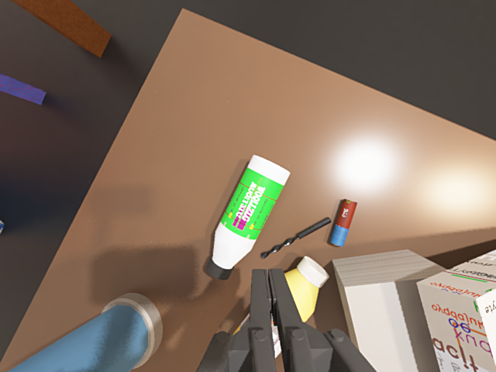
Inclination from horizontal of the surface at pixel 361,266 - 90°
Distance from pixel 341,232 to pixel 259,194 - 97 mm
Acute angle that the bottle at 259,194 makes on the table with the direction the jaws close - 61°
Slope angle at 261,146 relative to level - 0°
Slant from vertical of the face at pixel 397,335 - 90°
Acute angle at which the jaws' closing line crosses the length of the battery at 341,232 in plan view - 71°
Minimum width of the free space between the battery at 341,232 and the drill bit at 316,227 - 5 mm
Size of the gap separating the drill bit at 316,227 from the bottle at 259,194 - 17 mm
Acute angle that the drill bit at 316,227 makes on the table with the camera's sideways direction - 31°
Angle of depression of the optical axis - 76°
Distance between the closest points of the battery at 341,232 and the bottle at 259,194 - 65 mm
